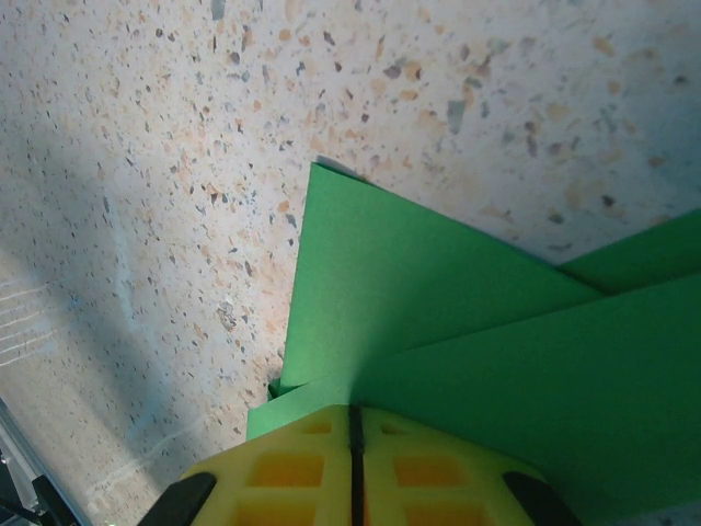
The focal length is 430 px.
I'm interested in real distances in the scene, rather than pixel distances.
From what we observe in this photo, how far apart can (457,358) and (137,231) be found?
108mm

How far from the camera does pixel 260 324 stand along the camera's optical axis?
0.106m

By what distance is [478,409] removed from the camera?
2.73 inches

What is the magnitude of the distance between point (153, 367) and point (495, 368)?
13.5 cm

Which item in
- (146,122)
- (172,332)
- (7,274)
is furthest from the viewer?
(7,274)

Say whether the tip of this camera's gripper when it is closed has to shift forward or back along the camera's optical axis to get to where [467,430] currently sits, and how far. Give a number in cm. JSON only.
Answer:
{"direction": "back", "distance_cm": 2.1}

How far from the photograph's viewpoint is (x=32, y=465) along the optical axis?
0.445 meters

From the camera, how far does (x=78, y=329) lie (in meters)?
0.203

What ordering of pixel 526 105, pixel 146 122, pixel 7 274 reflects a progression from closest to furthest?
pixel 526 105, pixel 146 122, pixel 7 274

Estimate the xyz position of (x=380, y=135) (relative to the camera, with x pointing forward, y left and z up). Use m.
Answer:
(0.069, -0.005, 0.021)

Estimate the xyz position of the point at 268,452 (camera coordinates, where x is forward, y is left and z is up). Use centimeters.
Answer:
(7.1, 1.4, -3.0)

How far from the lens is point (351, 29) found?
0.217 ft

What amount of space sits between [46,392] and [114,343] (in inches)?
6.87

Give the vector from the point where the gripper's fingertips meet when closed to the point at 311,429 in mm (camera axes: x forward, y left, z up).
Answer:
(-14, 9, 5)

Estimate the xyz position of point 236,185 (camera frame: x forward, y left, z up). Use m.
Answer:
(0.095, 0.026, 0.018)

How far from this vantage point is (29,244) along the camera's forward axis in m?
0.212

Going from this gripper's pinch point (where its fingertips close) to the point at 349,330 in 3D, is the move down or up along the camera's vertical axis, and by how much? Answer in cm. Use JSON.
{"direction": "up", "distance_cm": 2.2}

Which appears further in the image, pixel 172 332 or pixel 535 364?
pixel 172 332

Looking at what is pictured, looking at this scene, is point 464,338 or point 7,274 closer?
point 464,338

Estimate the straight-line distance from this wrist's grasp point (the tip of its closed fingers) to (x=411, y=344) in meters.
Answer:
0.029

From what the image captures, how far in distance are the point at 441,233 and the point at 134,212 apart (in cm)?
10.3

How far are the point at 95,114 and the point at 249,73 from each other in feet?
0.235

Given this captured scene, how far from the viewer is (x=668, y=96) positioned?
45mm

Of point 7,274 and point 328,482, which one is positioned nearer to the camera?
point 328,482

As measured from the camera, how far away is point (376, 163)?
71 mm

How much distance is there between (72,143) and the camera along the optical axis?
14.3 cm

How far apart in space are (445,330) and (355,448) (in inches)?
1.04
